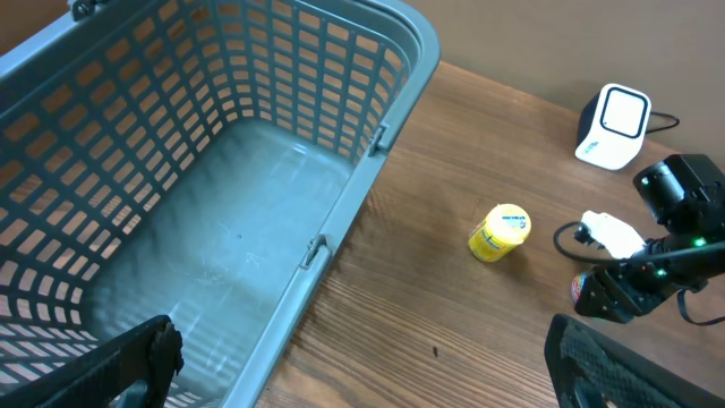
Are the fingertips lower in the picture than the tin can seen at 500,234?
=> yes
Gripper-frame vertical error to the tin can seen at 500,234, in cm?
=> down by 17.2
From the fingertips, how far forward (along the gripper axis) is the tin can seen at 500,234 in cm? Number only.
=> 34.1
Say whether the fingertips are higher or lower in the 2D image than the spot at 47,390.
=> higher
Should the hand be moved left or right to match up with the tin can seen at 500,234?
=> right
